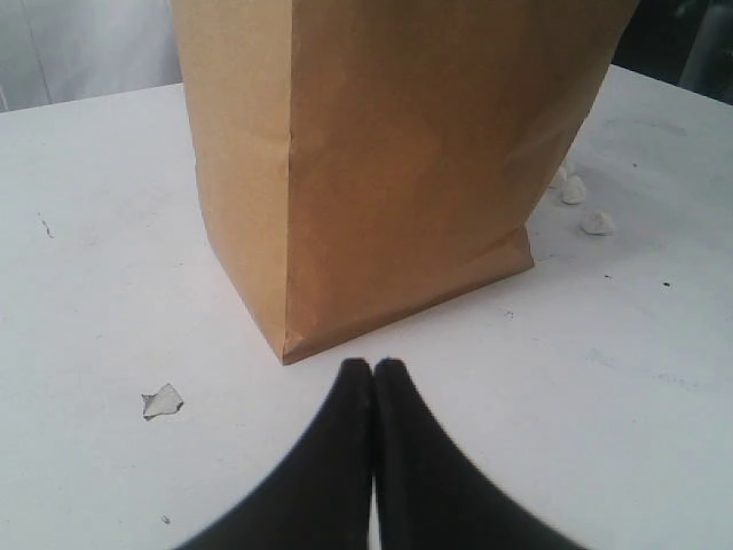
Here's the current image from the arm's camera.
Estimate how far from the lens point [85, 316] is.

36.1 cm

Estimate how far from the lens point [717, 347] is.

35.9 cm

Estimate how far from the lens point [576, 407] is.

31.5 cm

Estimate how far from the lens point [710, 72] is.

191.3 cm

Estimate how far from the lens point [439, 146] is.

28.4 cm

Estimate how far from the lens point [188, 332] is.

35.4 cm

